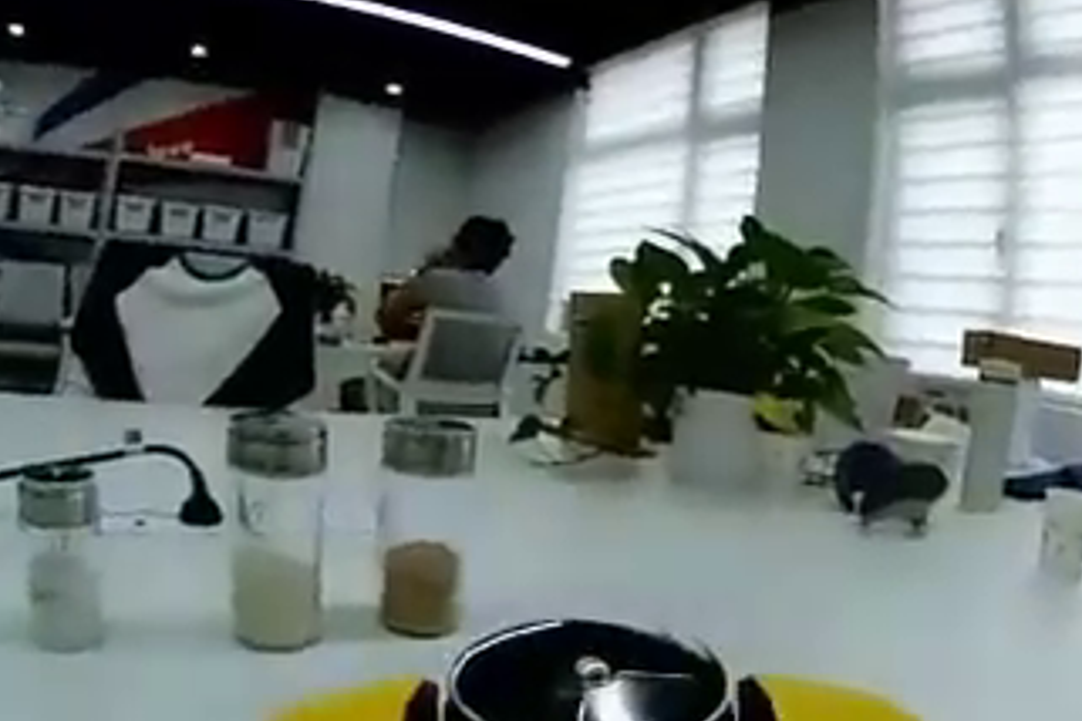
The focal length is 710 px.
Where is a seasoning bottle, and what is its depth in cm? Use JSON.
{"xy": [426, 453], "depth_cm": 37.7}
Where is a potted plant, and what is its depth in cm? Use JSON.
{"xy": [749, 325], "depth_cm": 86.0}
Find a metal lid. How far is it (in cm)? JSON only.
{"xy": [271, 443], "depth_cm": 32.3}
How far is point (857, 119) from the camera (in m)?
2.581
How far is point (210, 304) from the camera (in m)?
1.112
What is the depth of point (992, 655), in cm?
41.0
